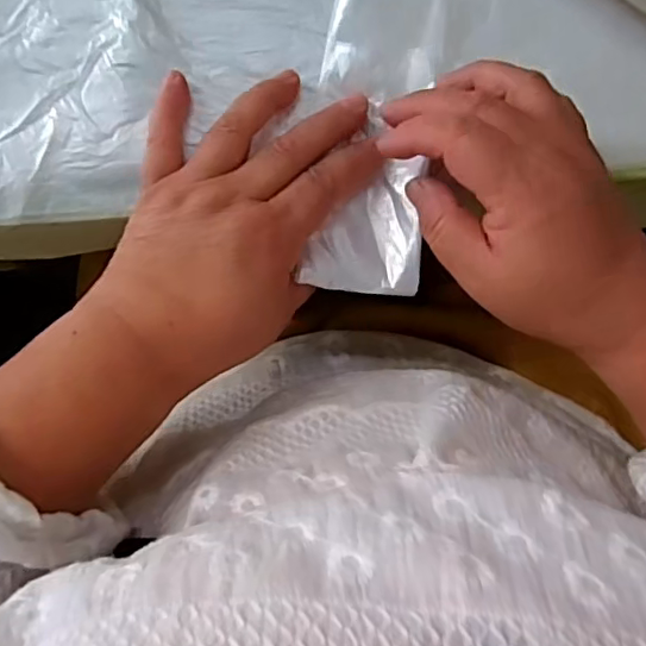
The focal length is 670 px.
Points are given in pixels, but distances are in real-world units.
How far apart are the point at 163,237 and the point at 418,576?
0.623 feet

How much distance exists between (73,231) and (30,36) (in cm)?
11.0

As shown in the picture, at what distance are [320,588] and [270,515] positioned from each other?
4.2 centimetres

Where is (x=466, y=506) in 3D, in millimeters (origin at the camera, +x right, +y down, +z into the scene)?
(50, 62, 234)

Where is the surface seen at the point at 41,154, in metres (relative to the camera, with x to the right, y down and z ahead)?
(-0.145, -0.088, 0.343)

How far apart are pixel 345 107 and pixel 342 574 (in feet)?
0.752

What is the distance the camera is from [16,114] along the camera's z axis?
13.46 inches

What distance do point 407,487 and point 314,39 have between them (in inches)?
9.49

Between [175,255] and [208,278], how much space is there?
2.0 cm

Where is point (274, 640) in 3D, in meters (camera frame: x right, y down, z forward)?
(-0.013, 0.087, 0.190)

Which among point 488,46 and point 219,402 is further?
point 219,402

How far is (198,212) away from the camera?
0.313m

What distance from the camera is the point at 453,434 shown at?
0.316 meters

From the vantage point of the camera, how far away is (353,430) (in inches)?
13.35

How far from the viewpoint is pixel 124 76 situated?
345 millimetres

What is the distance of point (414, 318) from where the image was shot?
1.557 feet

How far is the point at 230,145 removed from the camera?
32.1cm

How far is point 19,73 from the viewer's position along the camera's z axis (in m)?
0.343

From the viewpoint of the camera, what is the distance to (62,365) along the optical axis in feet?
0.948
